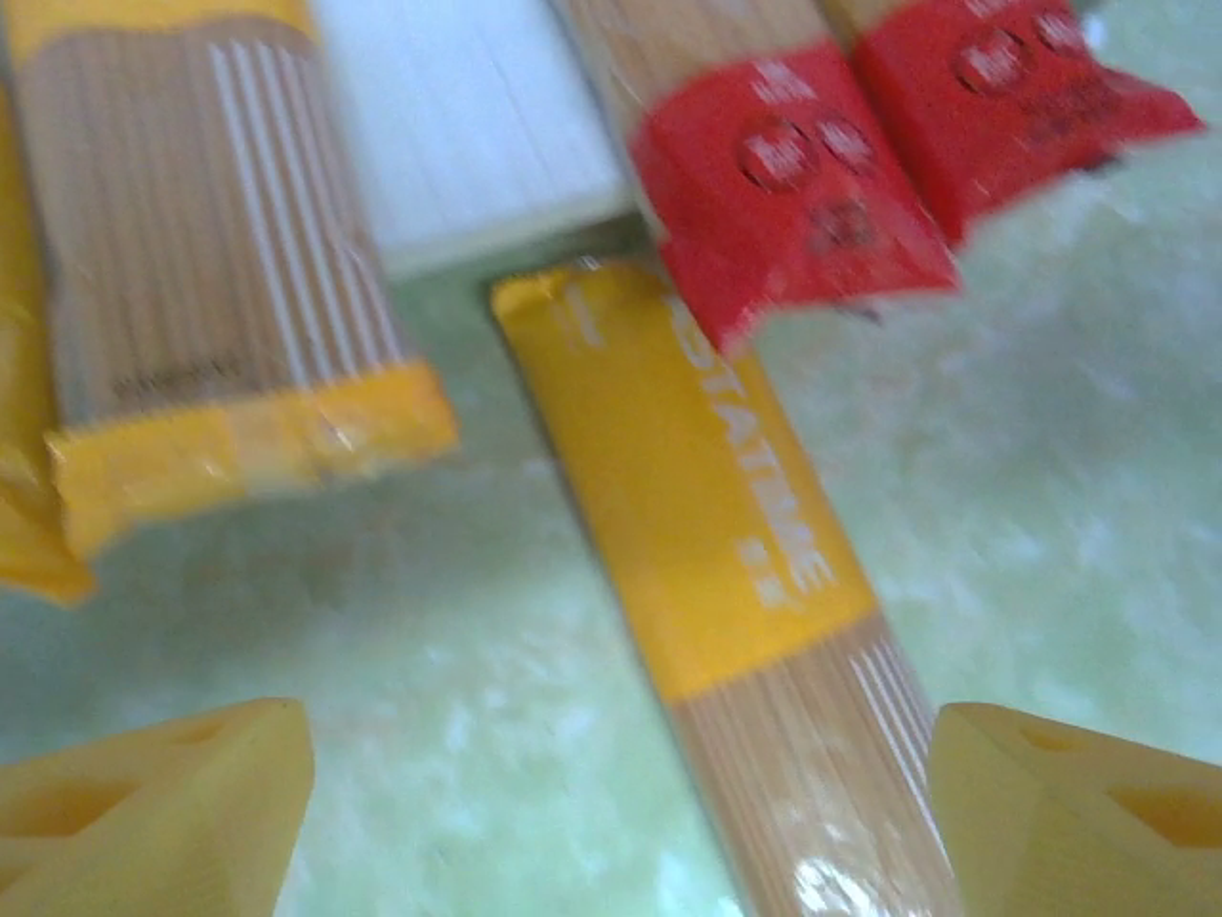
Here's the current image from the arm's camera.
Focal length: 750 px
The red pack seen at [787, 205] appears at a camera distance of 0.200 meters.
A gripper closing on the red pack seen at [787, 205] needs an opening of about 0.071 meters.
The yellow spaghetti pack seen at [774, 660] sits 0.238 meters from the camera.
